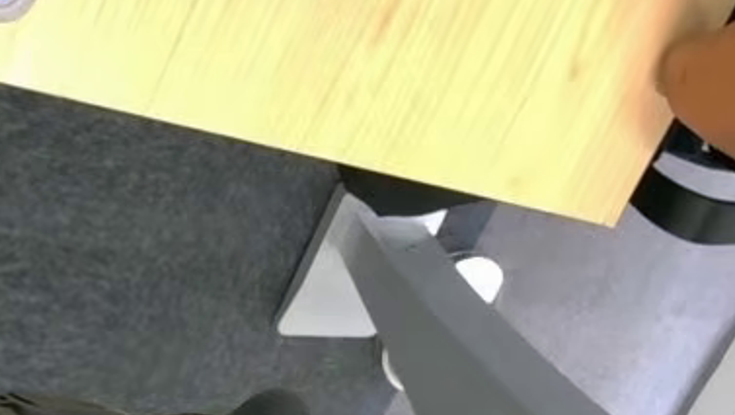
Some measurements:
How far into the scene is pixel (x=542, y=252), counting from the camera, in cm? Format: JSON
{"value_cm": 202}
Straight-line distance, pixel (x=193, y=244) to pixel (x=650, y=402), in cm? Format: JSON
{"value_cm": 214}
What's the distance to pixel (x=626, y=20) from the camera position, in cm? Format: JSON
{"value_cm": 50}
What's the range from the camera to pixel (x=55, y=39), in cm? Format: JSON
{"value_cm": 30}
